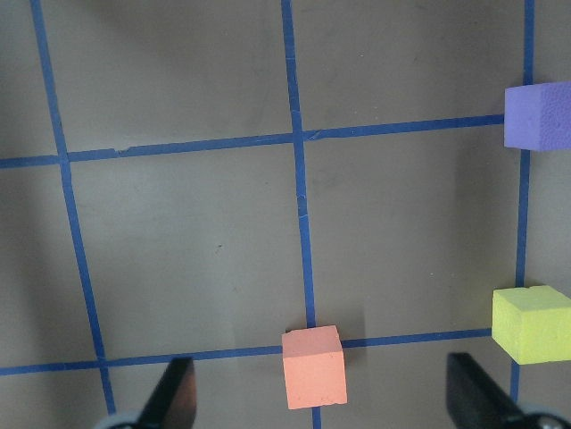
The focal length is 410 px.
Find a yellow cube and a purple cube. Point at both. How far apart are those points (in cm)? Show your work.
Yellow cube: at (530, 316), depth ~ 41.0 cm
Purple cube: at (538, 109), depth ~ 36.8 cm
Difference across the image ~ 19.6 cm
Depth difference = 41.0 - 36.8 = 4.2 cm
Total distance = sqrt(difference across the image**2 + depth difference**2) = sqrt(19.6**2 + 4.2**2) = 20.0 cm
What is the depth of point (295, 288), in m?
0.464
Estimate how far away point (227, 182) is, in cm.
43.8
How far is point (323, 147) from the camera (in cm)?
43.1
